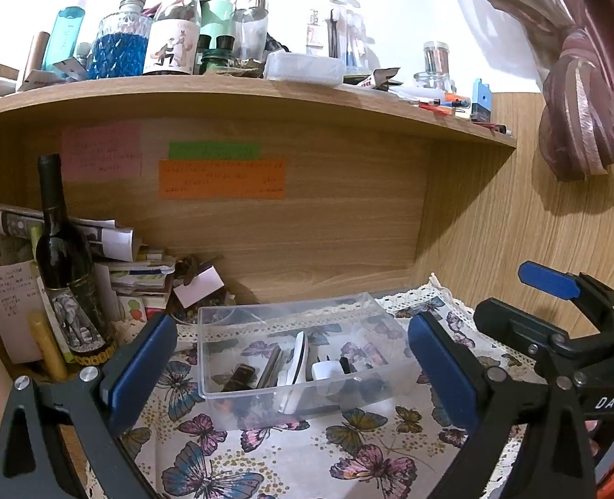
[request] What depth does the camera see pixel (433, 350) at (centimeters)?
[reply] 8.9 cm.
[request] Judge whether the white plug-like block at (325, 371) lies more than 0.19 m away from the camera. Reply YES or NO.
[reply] YES.
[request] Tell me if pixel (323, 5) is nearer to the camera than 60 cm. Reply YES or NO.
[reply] YES.
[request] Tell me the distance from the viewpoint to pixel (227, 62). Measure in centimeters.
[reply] 22.6 cm.
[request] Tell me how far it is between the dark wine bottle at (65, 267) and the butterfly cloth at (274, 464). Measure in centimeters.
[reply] 29.1 cm.
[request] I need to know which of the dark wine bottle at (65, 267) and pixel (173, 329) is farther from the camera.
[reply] The dark wine bottle at (65, 267).
